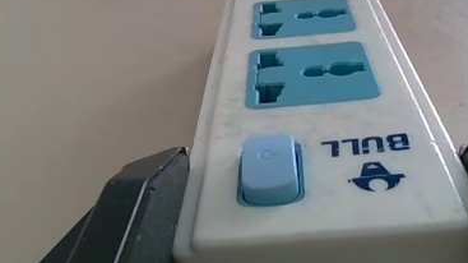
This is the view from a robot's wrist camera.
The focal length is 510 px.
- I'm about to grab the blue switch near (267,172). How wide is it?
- Roughly 1.2 centimetres.
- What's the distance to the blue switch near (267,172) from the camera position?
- Roughly 9.5 centimetres.
